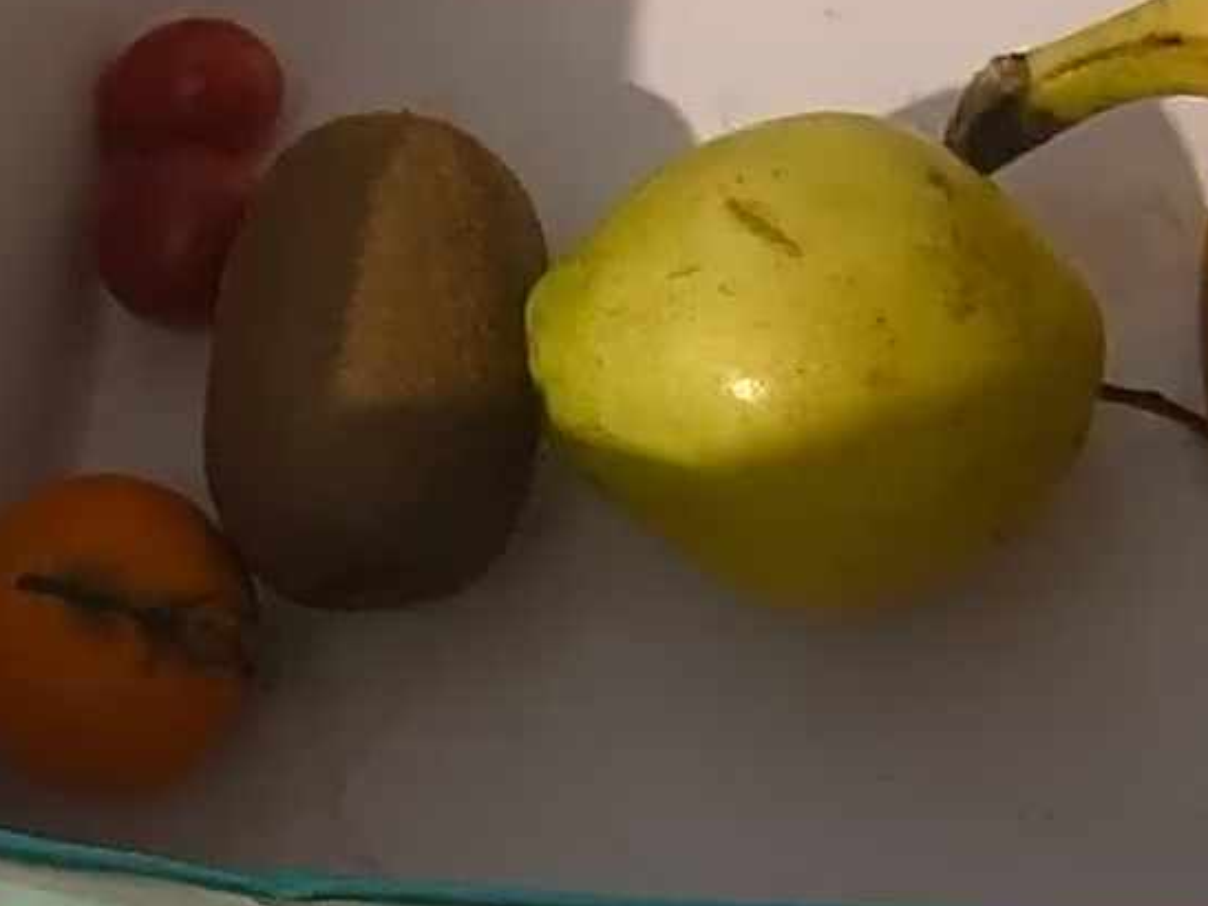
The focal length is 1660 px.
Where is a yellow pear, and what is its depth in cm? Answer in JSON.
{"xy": [822, 359], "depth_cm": 17.7}
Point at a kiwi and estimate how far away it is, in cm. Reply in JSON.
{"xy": [367, 398], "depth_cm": 20.0}
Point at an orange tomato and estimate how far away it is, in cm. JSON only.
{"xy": [98, 619], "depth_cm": 19.6}
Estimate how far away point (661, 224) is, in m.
0.18
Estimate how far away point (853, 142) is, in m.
0.18
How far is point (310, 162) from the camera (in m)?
0.22
